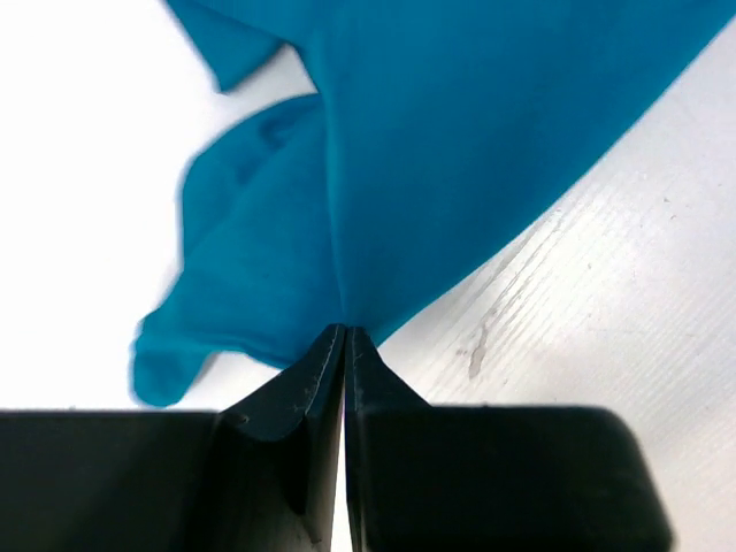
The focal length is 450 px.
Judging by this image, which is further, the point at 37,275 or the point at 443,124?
the point at 37,275

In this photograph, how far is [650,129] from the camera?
18.4 centimetres

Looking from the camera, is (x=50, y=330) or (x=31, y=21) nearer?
(x=31, y=21)

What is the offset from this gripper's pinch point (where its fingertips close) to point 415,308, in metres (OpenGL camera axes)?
(0.030, 0.005, -0.062)

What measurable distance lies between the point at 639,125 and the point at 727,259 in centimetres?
7.1

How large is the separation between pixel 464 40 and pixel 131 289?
0.652 ft

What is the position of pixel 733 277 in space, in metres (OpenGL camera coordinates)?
(0.163, 0.002, -0.196)

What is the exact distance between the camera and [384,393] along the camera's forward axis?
8.8cm

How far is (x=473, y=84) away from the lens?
186mm

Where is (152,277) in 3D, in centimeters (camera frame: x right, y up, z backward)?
(-10.9, 0.3, -23.1)

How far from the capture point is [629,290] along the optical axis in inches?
7.99

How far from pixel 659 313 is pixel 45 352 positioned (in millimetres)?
321

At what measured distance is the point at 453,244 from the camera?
8.09 inches

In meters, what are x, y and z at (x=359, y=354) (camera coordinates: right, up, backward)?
(-0.001, -0.018, -0.112)

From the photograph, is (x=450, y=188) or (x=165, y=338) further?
(x=165, y=338)

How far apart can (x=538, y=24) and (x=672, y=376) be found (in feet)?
0.56

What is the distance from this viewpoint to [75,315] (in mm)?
243

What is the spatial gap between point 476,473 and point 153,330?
0.759 feet

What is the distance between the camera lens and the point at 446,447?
0.03 metres

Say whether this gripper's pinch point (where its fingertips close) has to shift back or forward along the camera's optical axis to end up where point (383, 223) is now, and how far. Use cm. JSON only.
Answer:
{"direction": "forward", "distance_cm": 5.5}

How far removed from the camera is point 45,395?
0.856 ft

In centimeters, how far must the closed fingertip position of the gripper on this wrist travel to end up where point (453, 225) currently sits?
8.3

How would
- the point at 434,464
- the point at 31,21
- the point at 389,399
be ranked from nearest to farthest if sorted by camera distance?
the point at 434,464 → the point at 389,399 → the point at 31,21

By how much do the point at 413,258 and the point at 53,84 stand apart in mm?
188

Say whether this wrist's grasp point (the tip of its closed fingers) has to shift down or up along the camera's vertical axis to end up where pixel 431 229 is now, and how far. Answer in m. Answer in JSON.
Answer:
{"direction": "up", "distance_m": 0.041}

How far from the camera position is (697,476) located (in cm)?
22.5

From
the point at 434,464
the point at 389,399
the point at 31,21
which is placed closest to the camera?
the point at 434,464
